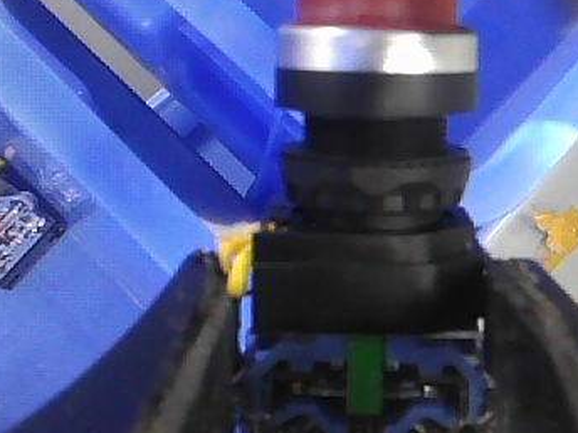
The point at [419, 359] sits 0.111 metres from the camera.
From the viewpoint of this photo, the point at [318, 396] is 0.113 metres away.
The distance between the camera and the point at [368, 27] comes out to 0.105 metres.
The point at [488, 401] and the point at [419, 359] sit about 0.011 metres from each other.
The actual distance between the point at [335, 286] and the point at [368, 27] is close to 0.034 metres.
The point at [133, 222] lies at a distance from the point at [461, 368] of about 0.121 metres.
